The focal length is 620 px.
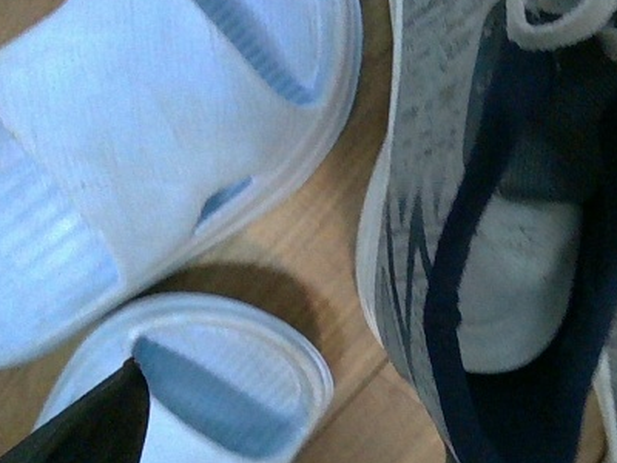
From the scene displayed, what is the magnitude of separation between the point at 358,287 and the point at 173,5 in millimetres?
119

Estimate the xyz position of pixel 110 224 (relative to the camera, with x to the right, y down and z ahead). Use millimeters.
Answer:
(-63, -2, 200)

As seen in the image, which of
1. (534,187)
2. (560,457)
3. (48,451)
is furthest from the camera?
(534,187)

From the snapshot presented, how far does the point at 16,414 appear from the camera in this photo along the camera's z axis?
10.78 inches

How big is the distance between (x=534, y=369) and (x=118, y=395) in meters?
0.14

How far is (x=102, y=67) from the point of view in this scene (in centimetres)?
19.3

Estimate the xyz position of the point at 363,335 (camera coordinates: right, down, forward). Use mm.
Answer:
(23, 43, 255)

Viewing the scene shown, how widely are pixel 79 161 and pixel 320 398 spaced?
0.392 feet

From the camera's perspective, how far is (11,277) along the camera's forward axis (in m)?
0.25

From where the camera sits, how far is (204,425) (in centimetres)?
25.2

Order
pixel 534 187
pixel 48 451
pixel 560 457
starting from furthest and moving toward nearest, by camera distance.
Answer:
pixel 534 187
pixel 560 457
pixel 48 451

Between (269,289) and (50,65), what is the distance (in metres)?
0.12

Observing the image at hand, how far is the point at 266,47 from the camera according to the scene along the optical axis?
0.728ft

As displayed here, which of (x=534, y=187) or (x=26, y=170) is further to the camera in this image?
(x=26, y=170)

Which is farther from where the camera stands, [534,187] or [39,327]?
[39,327]

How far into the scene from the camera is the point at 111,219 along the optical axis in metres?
0.20

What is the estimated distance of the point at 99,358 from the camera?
0.795 feet

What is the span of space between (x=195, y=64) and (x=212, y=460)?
0.458 ft

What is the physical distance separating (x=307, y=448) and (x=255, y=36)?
17.1 centimetres

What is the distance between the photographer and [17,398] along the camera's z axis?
0.27 meters

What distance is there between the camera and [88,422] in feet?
0.27

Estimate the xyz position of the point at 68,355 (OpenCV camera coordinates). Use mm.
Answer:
(-102, 53, 266)
